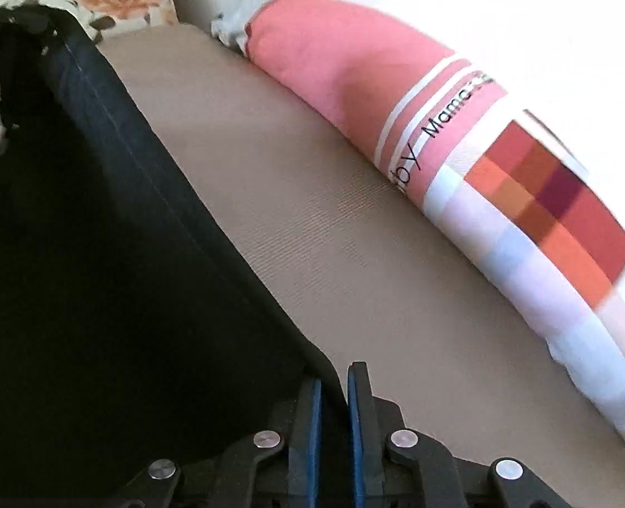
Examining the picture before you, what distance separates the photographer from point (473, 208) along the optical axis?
0.945ft

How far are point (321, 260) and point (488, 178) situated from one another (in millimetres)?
168

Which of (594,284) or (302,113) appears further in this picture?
(302,113)

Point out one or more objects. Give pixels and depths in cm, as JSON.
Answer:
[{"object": "tan mattress", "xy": [338, 239], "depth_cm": 31.7}]

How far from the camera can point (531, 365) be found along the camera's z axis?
28.8cm

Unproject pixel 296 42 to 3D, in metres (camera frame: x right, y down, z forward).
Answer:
(-0.025, -0.280, 0.390)

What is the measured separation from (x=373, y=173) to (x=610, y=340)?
31.1 cm

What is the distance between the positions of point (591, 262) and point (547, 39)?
0.234m

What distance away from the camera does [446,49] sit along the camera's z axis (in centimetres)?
31.2

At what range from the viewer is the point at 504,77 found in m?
0.297

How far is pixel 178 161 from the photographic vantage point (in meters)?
0.329

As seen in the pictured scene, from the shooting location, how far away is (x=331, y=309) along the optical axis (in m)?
0.275

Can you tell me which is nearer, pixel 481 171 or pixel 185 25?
pixel 481 171

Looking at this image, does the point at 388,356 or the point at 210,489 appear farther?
the point at 388,356

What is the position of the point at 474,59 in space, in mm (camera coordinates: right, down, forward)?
(177, -226, 311)

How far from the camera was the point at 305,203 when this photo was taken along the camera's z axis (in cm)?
33.3

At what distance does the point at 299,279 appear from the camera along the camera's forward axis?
0.935ft

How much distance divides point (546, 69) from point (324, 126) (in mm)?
277
